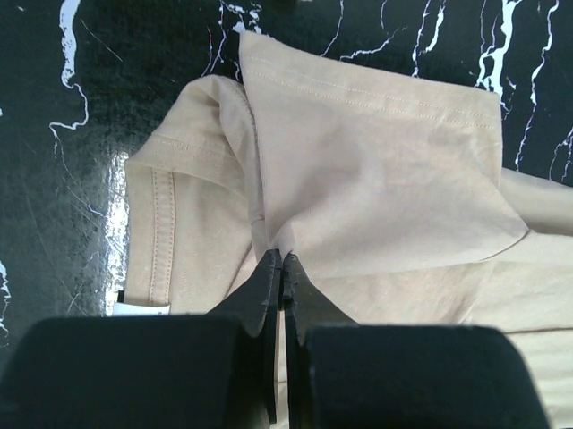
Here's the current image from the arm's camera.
From the spot at (444, 281), how far is the spot at (287, 229)? Give it in m. Round it. Digits only.

0.14

distance camera the spot at (247, 60)
Give it in m. Round it. Digits only.

0.18

The spot at (22, 293) — depth? Give it in m. Round it. Digits only.

0.19

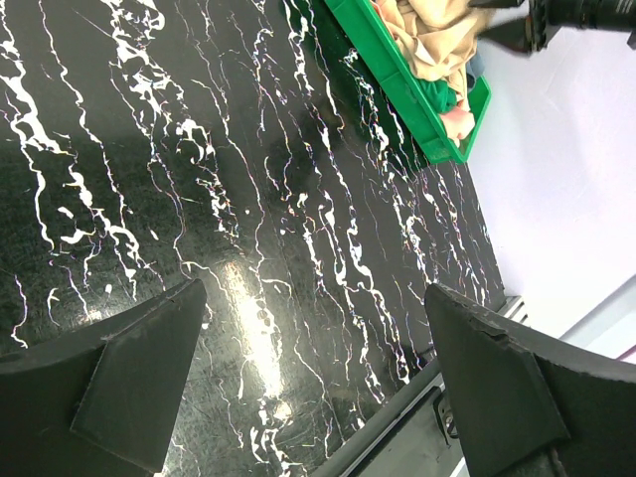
From the spot at (595, 361), how far is the spot at (320, 20)? Give it in m. Round it. Digits only.

0.58

distance camera the spot at (436, 417)
Give it in m. Round it. Digits only.

0.57

The spot at (14, 284) — depth? Give it in m. Round it. Digits only.

0.27

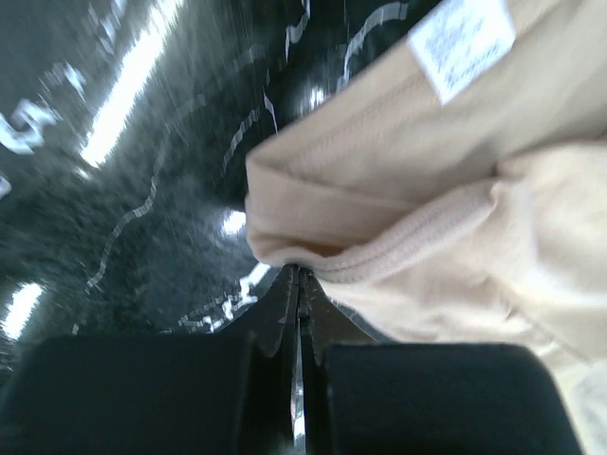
From the spot at (70, 270), how far is the spot at (229, 312)? Give it in m. Round it. Digits only.

0.07

distance camera the spot at (505, 46)
Give it in m. Round it. Digits only.

0.13

The spot at (247, 70) — depth? Give it in m. Round it. Digits only.

0.13

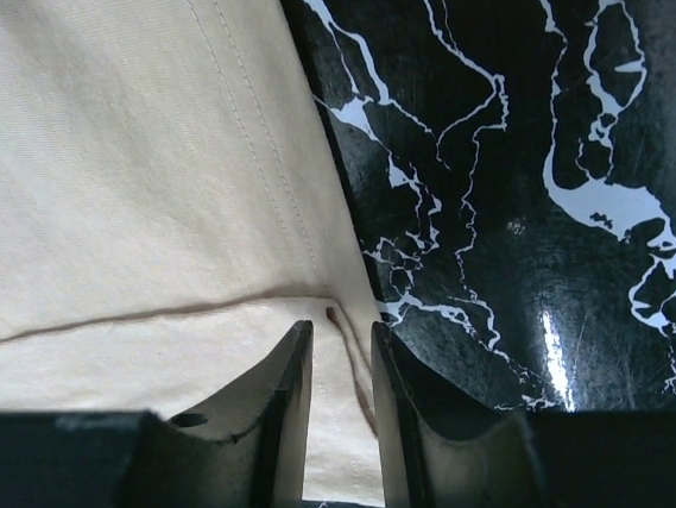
From the spot at (402, 458), how far is the spot at (12, 11)? Give it in m. Round it. Digits only.

0.15

distance camera the spot at (649, 296)
Give it in m. Round it. Digits only.

0.13

The spot at (115, 437) — depth? Give it in m. Round it. Digits only.

0.03

